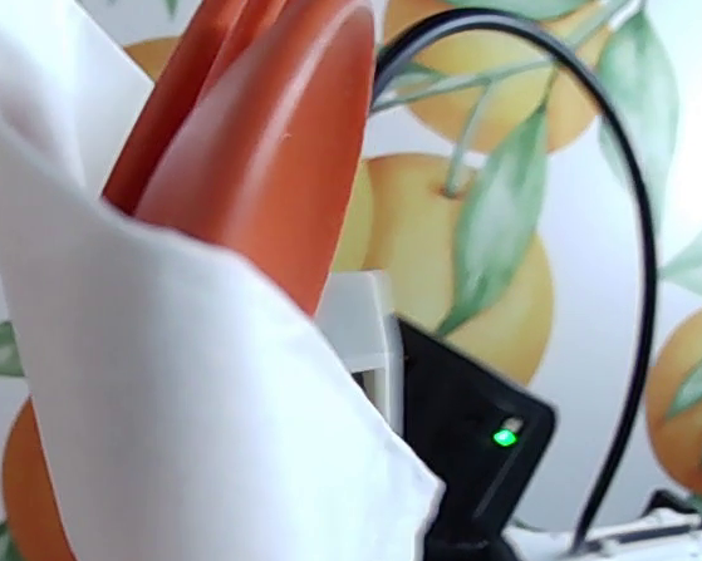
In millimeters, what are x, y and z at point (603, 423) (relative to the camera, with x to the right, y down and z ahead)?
(231, 123, 738)

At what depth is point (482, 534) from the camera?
0.262 metres

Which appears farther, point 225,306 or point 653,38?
point 653,38

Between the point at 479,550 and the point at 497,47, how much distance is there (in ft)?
1.803

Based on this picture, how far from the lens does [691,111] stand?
73.2cm

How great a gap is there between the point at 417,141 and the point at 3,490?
481 millimetres

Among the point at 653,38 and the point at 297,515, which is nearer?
the point at 297,515

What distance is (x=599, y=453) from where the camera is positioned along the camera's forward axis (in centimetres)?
74.0

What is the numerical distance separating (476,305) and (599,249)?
125mm

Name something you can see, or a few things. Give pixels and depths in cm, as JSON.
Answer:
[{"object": "paper napkin", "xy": [225, 498], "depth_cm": 4.8}]

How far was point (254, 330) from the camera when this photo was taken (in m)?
0.048

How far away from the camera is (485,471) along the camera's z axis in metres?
0.246

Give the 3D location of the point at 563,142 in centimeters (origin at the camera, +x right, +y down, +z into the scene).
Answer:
(18.9, -12.4, 72.7)

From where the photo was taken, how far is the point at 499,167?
72.5 centimetres

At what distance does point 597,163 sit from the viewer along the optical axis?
72.9 cm

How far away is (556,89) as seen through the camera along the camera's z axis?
725 millimetres

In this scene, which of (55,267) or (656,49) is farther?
(656,49)
